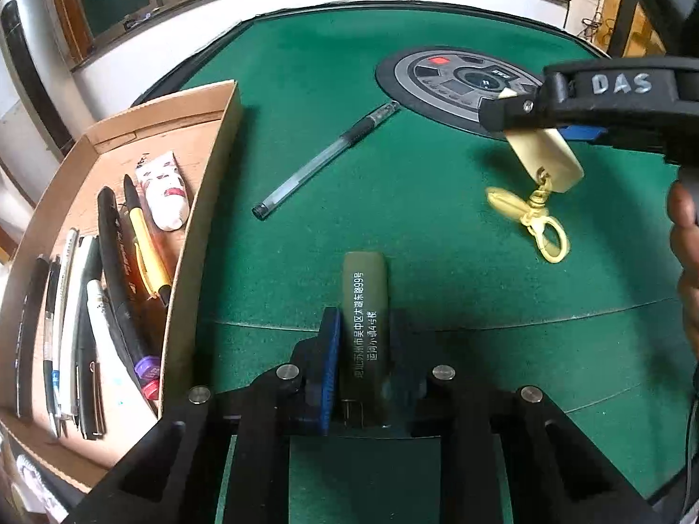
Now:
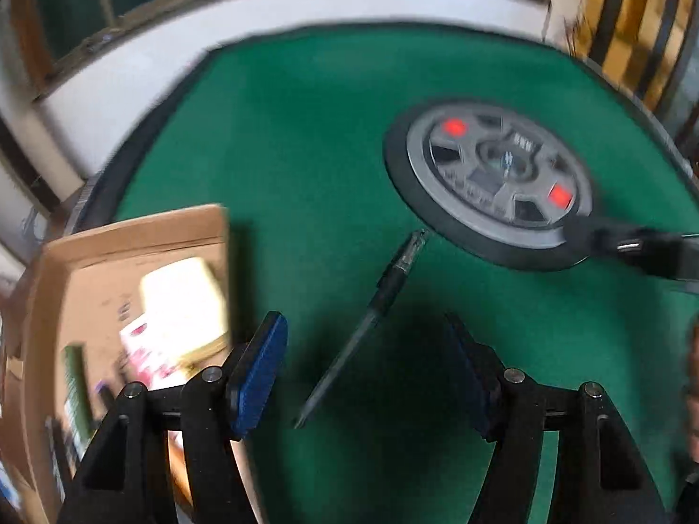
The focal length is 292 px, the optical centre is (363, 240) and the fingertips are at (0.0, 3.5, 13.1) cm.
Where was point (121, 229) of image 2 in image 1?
[153, 105]
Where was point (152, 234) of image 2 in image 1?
[179, 106]
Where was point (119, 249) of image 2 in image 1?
[147, 125]
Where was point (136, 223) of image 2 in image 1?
[167, 99]
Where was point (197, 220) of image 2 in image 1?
[219, 91]
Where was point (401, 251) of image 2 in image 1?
[374, 110]
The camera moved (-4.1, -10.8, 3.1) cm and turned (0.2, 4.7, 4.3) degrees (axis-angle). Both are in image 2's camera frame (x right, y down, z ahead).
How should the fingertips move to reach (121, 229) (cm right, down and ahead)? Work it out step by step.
Same point in image 1: (153, 105)
Lens distortion: too large to triangulate
Depth ≈ 16.2 cm
Right of the camera ≈ -18.0 cm
Down from the camera ≈ -0.8 cm
From the fingertips = (right, down, depth) - fingertips = (-18.0, -0.8, 16.2) - (0.0, 3.5, 13.1) = (-18.0, -4.3, 3.1) cm
Between the fingers? no
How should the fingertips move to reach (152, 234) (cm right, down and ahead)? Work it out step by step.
Same point in image 1: (179, 106)
Lens distortion: too large to triangulate
Depth ≈ 17.5 cm
Right of the camera ≈ -15.6 cm
Down from the camera ≈ -0.4 cm
From the fingertips = (right, down, depth) - fingertips = (-15.6, -0.4, 17.5) - (0.0, 3.5, 13.1) = (-15.6, -3.9, 4.4) cm
Between the fingers? no
